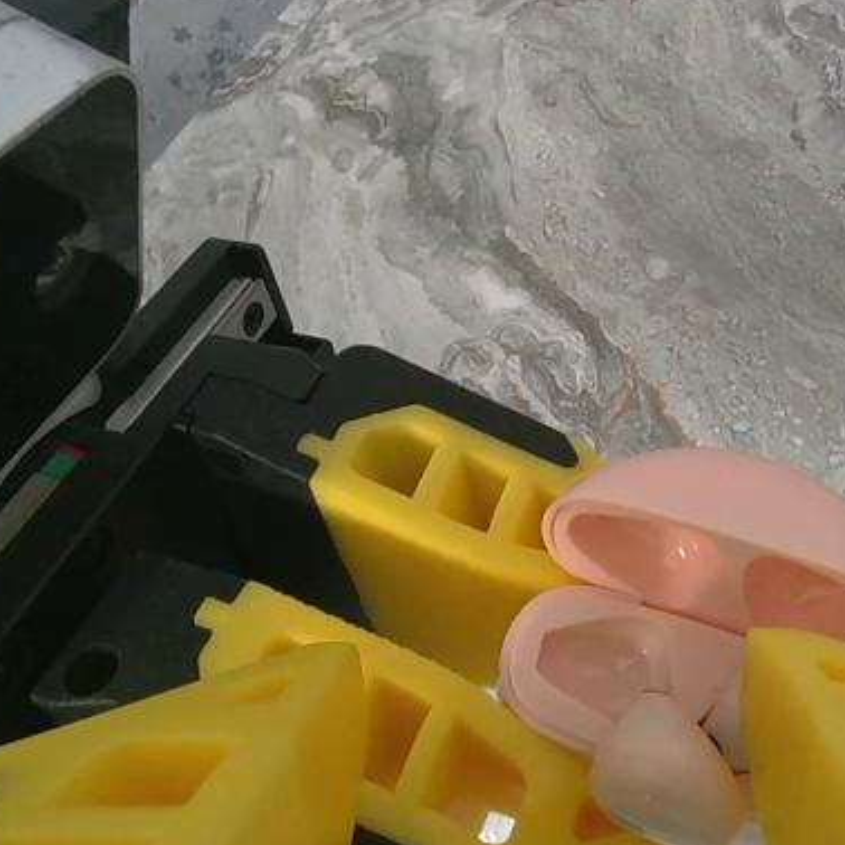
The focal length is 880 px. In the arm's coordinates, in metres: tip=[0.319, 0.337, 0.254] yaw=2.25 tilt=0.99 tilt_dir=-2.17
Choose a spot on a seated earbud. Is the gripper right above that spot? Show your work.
Seated earbud: pixel (665, 781)
Where the gripper would land: (597, 688)
Offset right in the picture ~ 0.010 m
Offset up in the picture ~ -0.010 m
Picture right, in the arm's axes = (cos(yaw), sin(yaw)) = (cos(2.25), sin(2.25)) = (-0.628, 0.778)
Picture up, in the arm's axes = (-sin(yaw), cos(yaw)) = (-0.778, -0.628)
Move = offset right * picture right + offset up * picture up = 0.010 * (-0.628, 0.778) + (-0.010) * (-0.778, -0.628) = (0.002, 0.014) m
New position = tip + move = (0.319, 0.337) + (0.002, 0.014) = (0.321, 0.351) m
Distance to move = sqrt(0.002**2 + 0.014**2) = 0.014 m
Lined up (within 0.02 m)? 0.014 < 0.02, so yes
